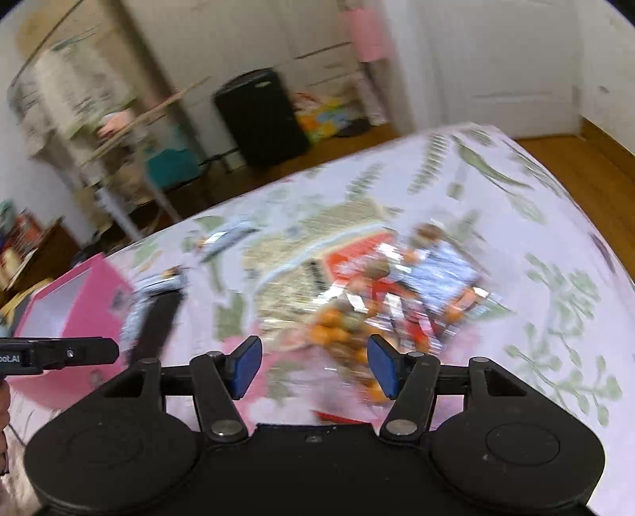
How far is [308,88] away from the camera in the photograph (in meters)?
1.496

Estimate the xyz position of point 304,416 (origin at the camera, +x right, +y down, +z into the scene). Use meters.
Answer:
(-0.006, 0.114, 0.222)

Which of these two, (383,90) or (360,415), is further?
(383,90)

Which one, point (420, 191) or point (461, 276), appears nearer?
point (461, 276)

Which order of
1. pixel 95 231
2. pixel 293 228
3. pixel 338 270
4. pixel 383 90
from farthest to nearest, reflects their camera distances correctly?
pixel 95 231 → pixel 383 90 → pixel 293 228 → pixel 338 270

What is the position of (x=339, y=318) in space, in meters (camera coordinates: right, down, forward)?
(0.021, 0.031, 0.218)

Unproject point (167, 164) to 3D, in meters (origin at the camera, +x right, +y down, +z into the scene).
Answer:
(-0.784, -0.606, 1.384)

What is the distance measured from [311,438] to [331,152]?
1.614m

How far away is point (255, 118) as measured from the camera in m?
1.380

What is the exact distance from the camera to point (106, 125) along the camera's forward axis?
883mm

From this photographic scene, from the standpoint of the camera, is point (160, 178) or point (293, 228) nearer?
point (293, 228)

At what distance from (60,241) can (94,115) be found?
2.226ft

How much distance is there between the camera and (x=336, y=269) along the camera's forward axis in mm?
259

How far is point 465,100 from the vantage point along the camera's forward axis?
3.238ft

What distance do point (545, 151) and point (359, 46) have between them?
3.305 ft

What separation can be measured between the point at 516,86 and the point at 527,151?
12.41 inches

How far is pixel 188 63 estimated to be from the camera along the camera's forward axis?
4.040 ft

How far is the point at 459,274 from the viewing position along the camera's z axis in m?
0.210

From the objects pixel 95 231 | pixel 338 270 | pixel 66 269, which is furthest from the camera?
pixel 95 231

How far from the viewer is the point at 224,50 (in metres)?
1.234

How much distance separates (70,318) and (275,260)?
10.96 inches

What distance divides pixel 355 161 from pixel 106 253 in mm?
1802

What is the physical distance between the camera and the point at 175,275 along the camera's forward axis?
1.329ft
